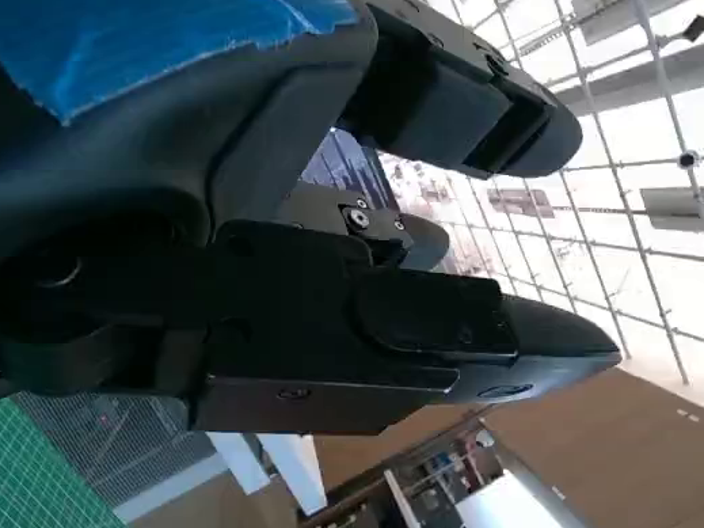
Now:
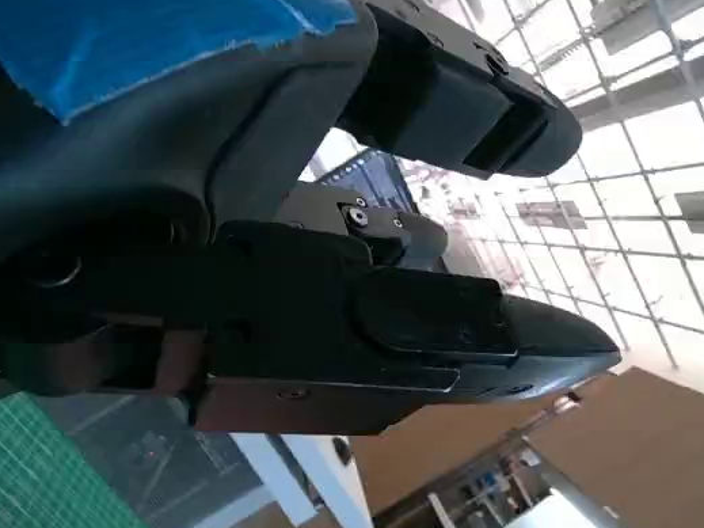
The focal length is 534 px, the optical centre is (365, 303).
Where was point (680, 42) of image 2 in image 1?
[656, 37]
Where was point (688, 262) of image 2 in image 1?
[648, 256]
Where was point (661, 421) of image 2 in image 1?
[611, 408]
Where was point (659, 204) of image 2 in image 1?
[625, 198]
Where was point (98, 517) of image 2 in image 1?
[31, 468]
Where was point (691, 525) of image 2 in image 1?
[632, 508]
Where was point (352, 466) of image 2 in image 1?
[308, 438]
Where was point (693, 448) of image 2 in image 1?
[640, 435]
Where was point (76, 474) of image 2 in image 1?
[8, 422]
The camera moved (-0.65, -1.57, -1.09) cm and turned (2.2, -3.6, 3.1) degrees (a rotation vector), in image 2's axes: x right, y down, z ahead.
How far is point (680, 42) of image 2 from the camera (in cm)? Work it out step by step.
Match in image 1: (656, 37)
Lens distortion: small
With the camera's turn undone = (656, 37) rotated by (-2.2, 3.6, -3.1) degrees = (680, 37)
Parallax in y = 37 - 42 = -5 px, too small to triangulate
Estimated depth ≈ 243.4 cm
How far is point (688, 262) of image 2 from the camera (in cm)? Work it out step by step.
Match in image 1: (648, 256)
Lens distortion: small
With the camera's turn undone = (648, 256) rotated by (-2.2, 3.6, -3.1) degrees = (689, 259)
Parallax in y = 259 - 262 = -3 px, too small to triangulate
Estimated depth ≈ 309.7 cm
